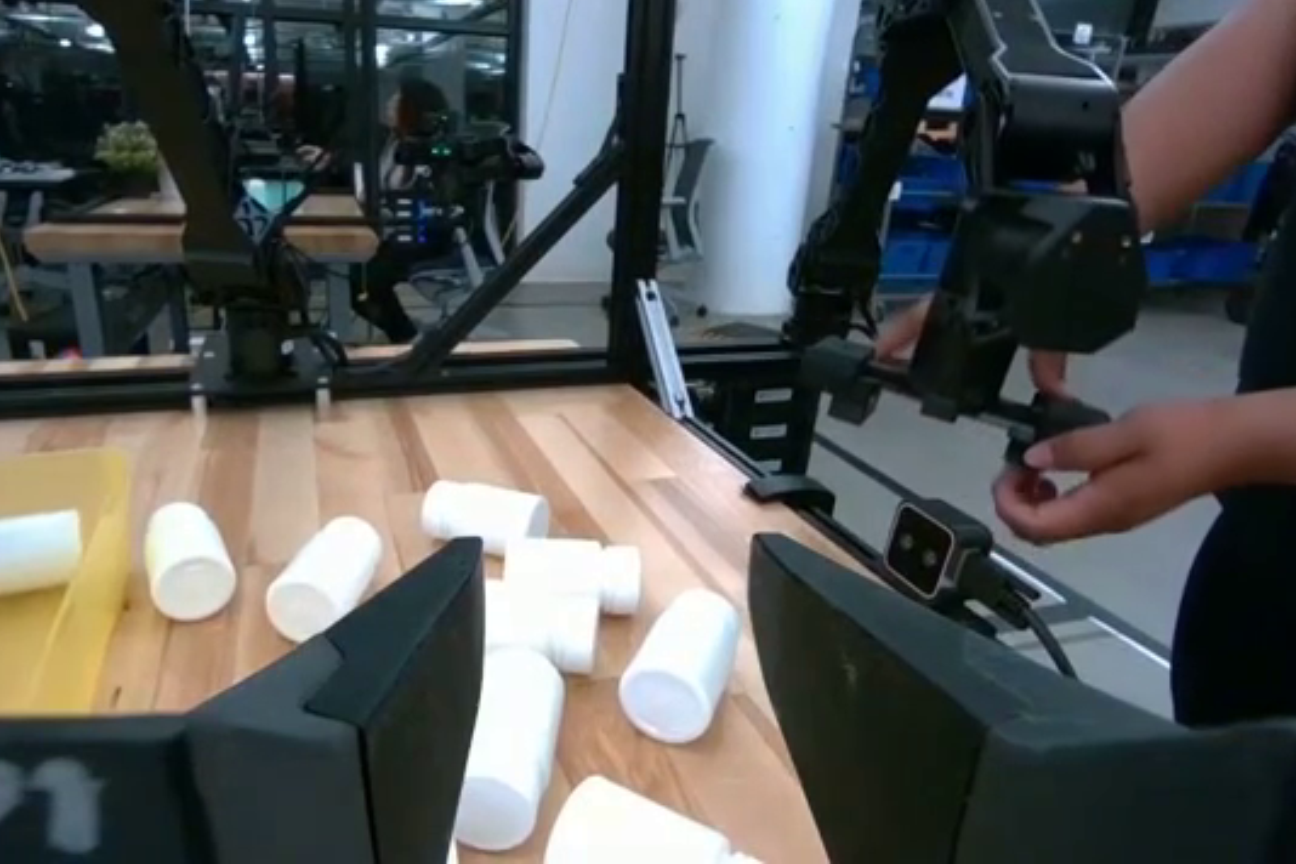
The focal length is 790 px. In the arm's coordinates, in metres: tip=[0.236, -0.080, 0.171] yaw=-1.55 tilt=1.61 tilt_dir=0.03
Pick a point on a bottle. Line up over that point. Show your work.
Bottle: at (319, 586)
Spot straight below the gripper: below the picture
Offset right in the picture ~ -0.120 m
Offset up in the picture ~ 0.241 m
Picture right, in the arm's axes = (cos(yaw), sin(yaw)) = (cos(-1.55), sin(-1.55)) = (0.021, -1.000)
Picture up, in the arm's axes = (-sin(yaw), cos(yaw)) = (1.000, 0.021)
Move = offset right * picture right + offset up * picture up = -0.120 * (0.021, -1.000) + 0.241 * (1.000, 0.021) = (0.238, 0.125) m
New position = tip + move = (0.236, -0.080) + (0.238, 0.125) = (0.474, 0.045) m
Length of the move = sqrt(0.238**2 + 0.125**2) = 0.269 m
Already lined up (within 0.02 m)? 0.269 >= 0.02, so no
